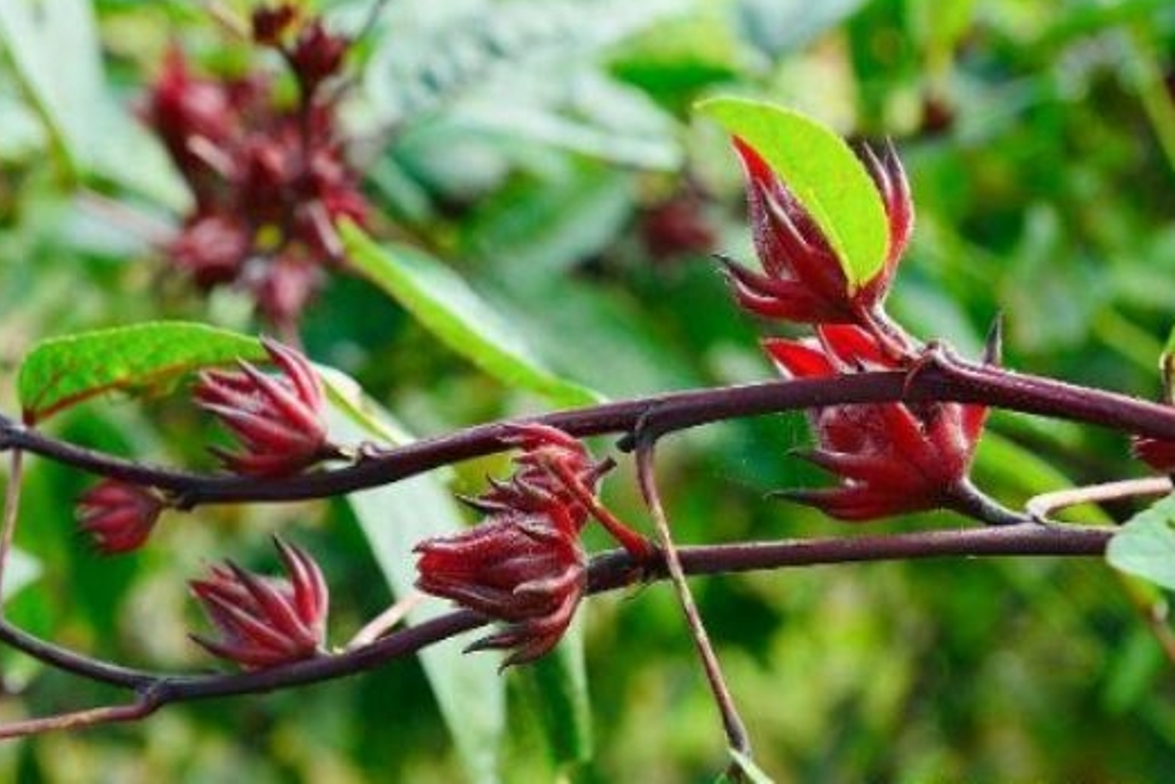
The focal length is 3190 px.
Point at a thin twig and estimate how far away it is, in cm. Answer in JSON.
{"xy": [687, 600], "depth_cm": 82.9}
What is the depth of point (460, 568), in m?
0.833
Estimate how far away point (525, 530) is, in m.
0.830
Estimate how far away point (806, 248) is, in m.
0.836
